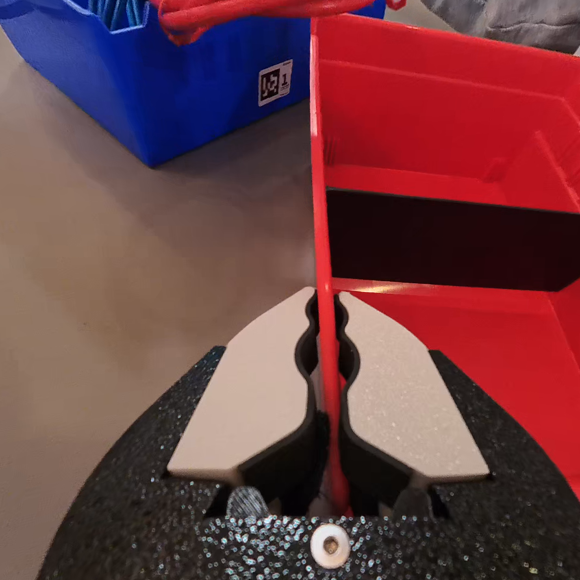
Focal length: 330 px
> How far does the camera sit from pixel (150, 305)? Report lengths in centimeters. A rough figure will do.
22
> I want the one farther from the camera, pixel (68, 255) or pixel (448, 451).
pixel (68, 255)
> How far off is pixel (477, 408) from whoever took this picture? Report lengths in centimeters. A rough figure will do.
7
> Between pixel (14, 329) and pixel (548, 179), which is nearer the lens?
pixel (14, 329)
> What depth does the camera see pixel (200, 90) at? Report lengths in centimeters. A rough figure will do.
27
